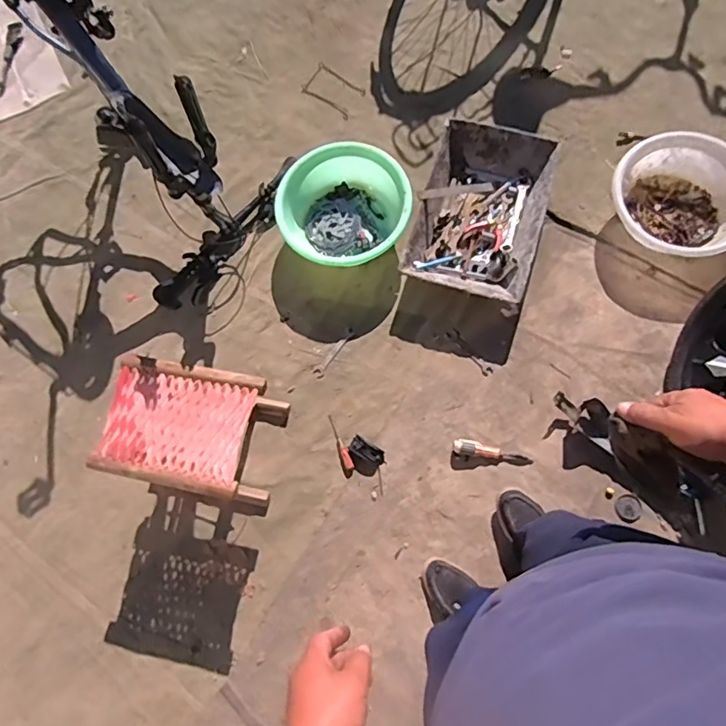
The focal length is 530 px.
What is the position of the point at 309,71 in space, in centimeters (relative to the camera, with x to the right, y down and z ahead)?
(-16.5, -89.0, 160.8)

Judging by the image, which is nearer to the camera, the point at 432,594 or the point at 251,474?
the point at 432,594

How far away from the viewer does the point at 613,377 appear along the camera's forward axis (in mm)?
1316

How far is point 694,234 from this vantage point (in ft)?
4.532

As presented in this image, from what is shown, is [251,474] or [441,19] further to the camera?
[441,19]

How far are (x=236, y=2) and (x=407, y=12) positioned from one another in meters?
0.545

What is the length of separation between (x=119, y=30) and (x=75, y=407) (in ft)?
3.992

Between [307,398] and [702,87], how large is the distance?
139.5 cm

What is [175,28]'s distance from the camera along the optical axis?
1.650 m

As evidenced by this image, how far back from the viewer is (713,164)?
53.76 inches

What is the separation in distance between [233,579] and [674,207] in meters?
1.474

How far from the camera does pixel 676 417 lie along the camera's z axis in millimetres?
509

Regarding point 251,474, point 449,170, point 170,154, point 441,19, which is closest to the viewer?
point 170,154

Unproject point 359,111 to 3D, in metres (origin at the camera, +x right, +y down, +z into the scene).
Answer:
(-0.010, -0.740, 1.554)

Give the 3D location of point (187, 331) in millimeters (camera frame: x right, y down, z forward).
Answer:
(-477, -86, 1436)

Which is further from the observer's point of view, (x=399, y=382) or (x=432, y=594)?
(x=399, y=382)

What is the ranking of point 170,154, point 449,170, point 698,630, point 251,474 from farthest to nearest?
point 449,170, point 251,474, point 170,154, point 698,630

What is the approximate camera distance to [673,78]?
4.946 ft

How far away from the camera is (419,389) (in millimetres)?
1351

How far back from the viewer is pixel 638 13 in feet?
5.240

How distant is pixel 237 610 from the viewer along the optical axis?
1.263 m

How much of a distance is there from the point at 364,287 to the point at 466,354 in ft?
1.080

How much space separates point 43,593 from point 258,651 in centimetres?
55.3
